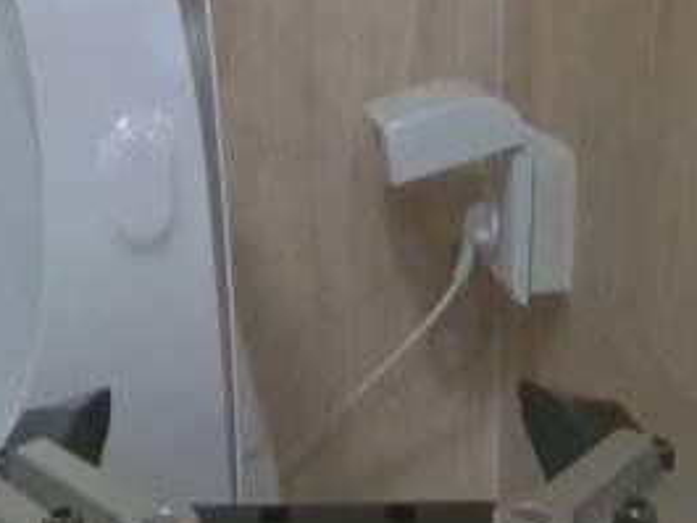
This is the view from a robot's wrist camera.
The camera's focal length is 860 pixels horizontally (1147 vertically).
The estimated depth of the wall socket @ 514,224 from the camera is 0.704 m.
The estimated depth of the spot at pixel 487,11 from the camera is 0.772 m.
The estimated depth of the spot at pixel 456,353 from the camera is 0.785 m.
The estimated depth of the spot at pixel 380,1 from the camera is 0.753 m.
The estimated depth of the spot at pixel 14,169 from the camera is 0.456 m.
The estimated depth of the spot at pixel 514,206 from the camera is 0.702 m.
